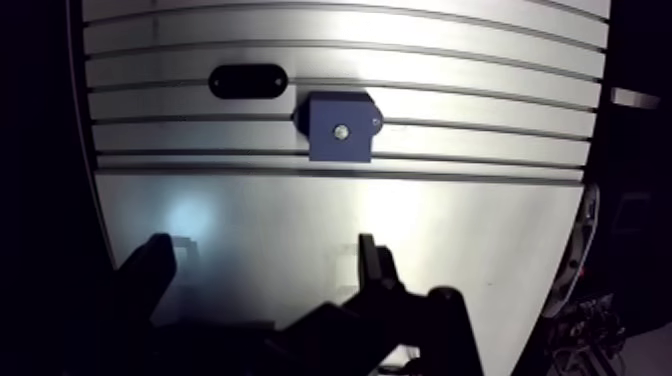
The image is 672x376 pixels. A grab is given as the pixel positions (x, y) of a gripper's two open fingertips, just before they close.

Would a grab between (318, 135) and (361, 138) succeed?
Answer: No

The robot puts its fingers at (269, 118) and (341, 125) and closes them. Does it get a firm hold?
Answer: No

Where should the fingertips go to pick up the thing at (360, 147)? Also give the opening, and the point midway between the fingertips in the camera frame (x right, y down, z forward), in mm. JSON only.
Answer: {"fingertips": [[303, 125], [376, 127]], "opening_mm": 90, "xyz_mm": [10, -89, 467]}

